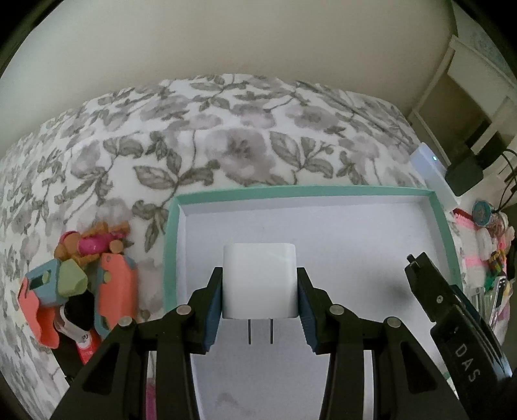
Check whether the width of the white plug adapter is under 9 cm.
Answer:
Yes.
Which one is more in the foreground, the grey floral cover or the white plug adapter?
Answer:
The white plug adapter.
